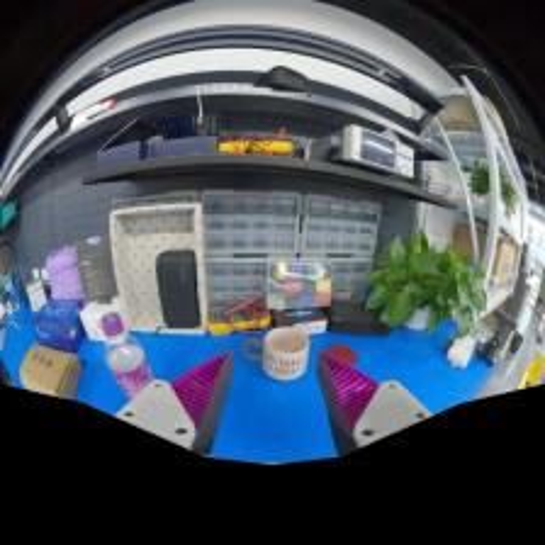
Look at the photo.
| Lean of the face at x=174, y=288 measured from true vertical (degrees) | 2 |
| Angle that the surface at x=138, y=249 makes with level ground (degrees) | 90 |
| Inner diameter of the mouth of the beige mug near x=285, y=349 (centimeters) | 8.6 |
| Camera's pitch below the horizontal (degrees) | 21 |
